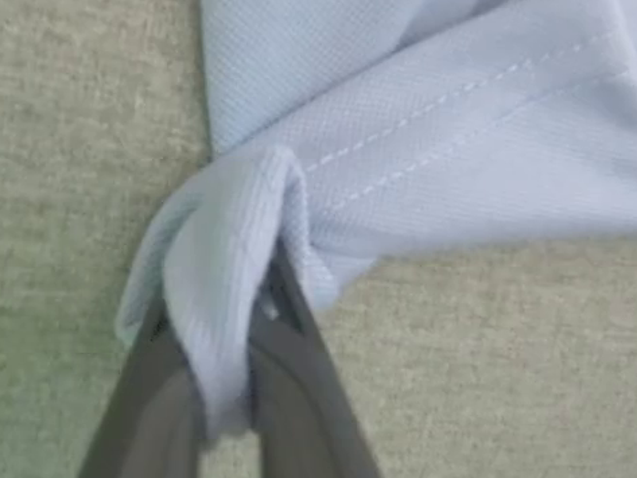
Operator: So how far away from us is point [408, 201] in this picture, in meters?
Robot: 0.122 meters
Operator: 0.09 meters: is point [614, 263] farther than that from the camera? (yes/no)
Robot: yes
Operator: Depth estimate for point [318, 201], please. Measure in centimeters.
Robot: 11.2 centimeters
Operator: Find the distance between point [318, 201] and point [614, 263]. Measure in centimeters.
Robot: 8.7 centimeters
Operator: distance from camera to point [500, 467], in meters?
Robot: 0.154 meters
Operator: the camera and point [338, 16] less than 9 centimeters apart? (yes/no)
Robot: no
